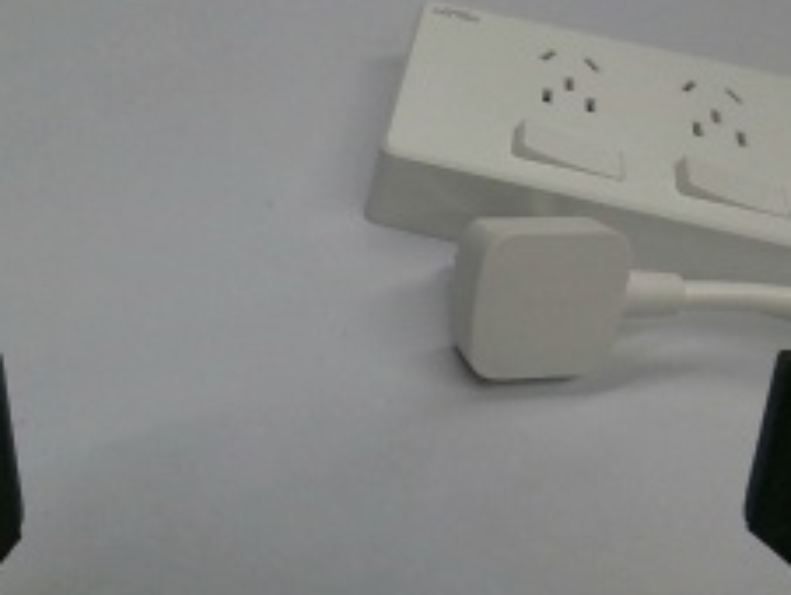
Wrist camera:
The power strip stays put; if you carried the plug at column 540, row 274 there, would you move it right or left across the image?
Answer: right
Assuming the plug stays put, should the power strip be carried down or up in the picture to reach it?
Answer: down
Hey, quick question: would the plug be too wide for the gripper if the fingers open to 0.08 meters? (yes/no)
Answer: no
